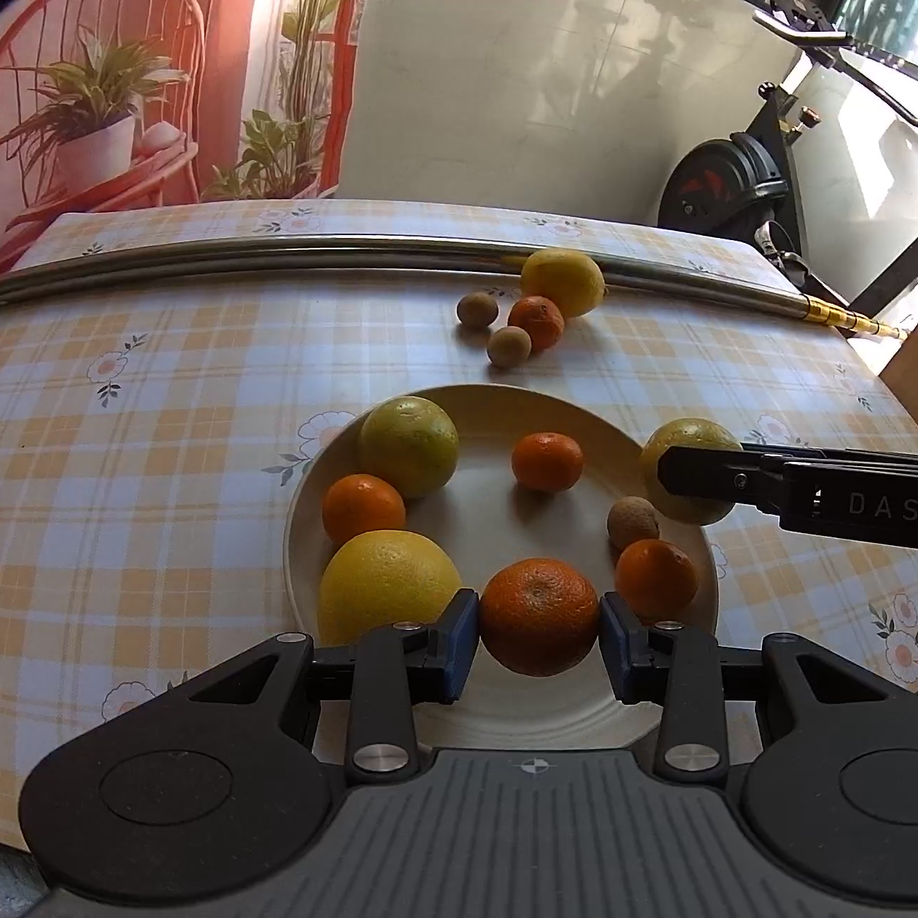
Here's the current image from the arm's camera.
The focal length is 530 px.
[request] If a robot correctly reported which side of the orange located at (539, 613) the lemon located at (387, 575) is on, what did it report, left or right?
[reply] left
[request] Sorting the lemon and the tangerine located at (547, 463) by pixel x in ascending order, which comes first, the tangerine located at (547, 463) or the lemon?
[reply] the lemon
